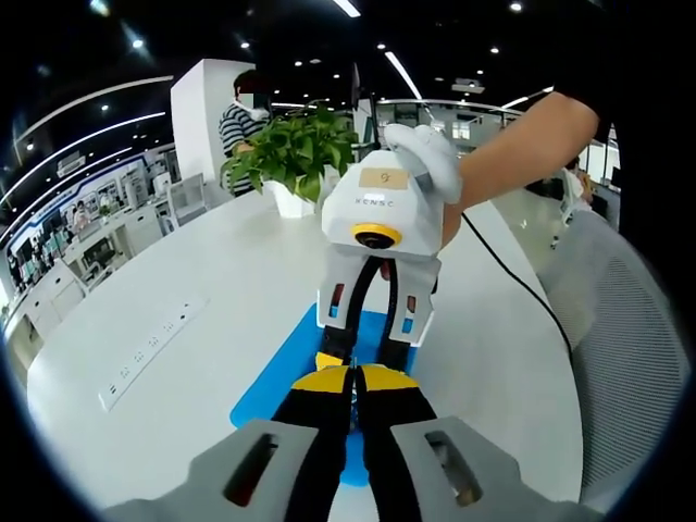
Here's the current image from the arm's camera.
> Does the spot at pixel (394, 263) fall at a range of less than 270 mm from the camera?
Yes
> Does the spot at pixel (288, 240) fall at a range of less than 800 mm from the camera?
Yes
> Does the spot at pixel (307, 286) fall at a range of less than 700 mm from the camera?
Yes
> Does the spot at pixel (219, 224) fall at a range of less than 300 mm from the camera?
No
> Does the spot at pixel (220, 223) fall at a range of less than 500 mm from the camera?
No
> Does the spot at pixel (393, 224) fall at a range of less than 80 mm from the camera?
No
